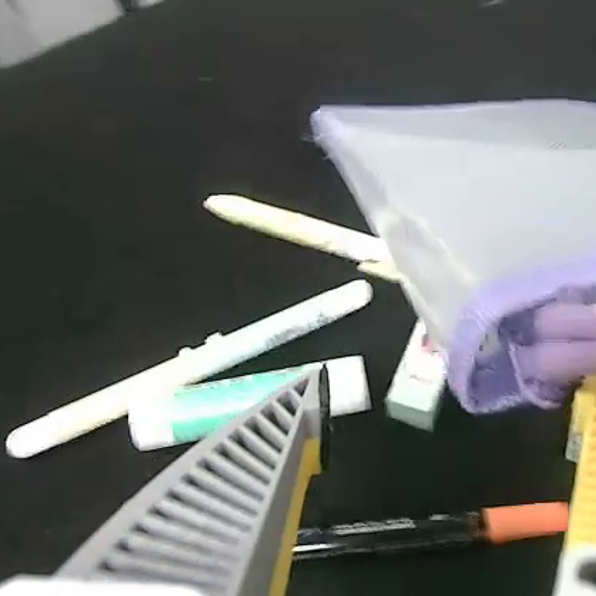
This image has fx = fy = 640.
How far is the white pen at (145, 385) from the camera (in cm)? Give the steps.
Real size ≈ 15.6 cm
Edge pixels: (7, 447), (370, 285)
Apparent size = √((370 - 7)² + (447 - 285)²) = 398 px
Distance from the camera = focal length × real size / apparent size = 640 × 15.6 / 398 = 25.1 cm
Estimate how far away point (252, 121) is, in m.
0.387
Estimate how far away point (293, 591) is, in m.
0.207
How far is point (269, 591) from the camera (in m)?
0.091
